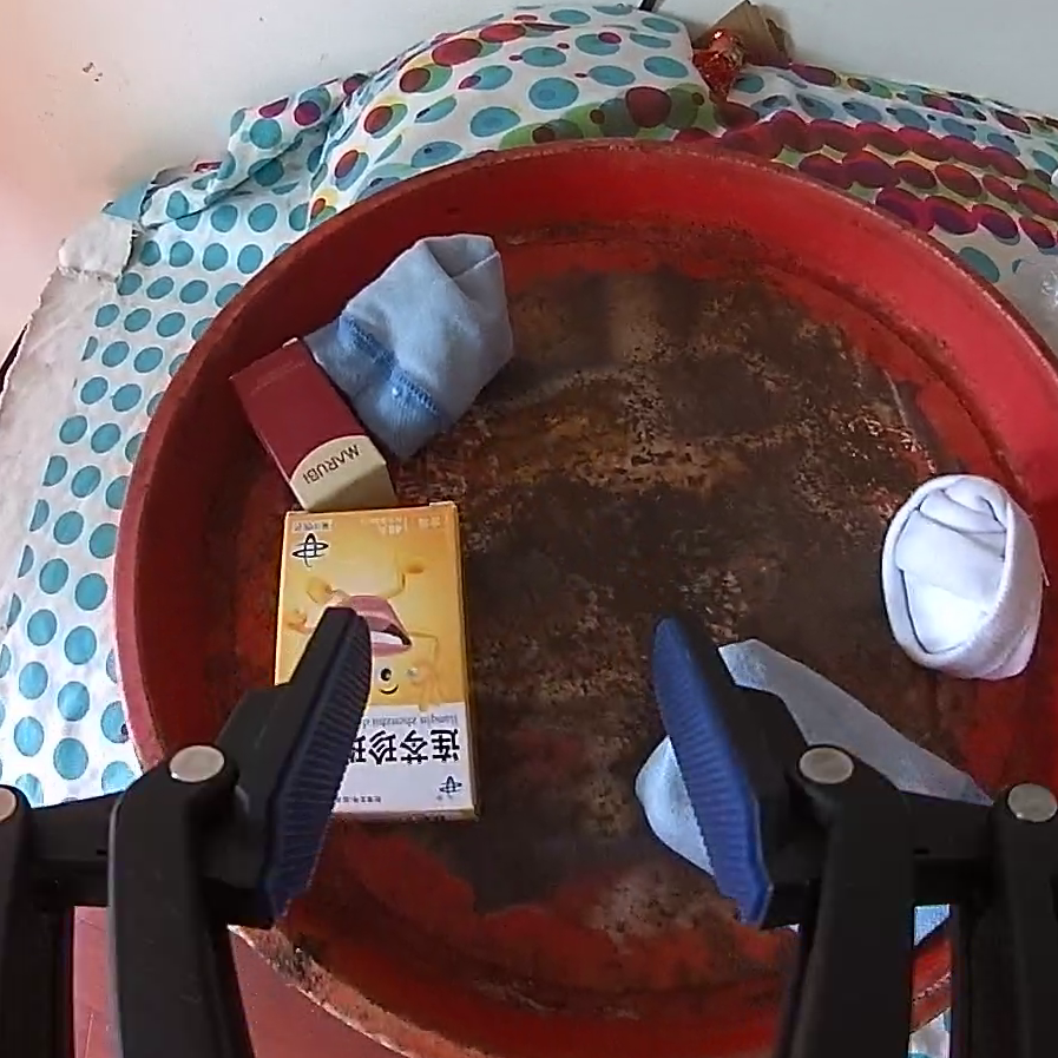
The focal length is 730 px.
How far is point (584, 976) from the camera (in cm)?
15.2
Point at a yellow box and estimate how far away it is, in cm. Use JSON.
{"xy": [393, 565], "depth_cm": 19.1}
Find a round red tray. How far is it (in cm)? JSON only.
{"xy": [741, 368], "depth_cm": 26.1}
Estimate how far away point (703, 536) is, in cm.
22.5
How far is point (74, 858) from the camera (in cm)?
6.1
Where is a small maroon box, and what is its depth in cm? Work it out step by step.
Pixel: (301, 416)
Endpoints: (276, 464), (354, 415)
Apparent size = √((354 - 276)² + (464 - 415)²) = 92 px
Actual size ≈ 2.8 cm
Depth = focal length · actual size / apparent size = 730 · 2.8 / 92 = 22.2 cm
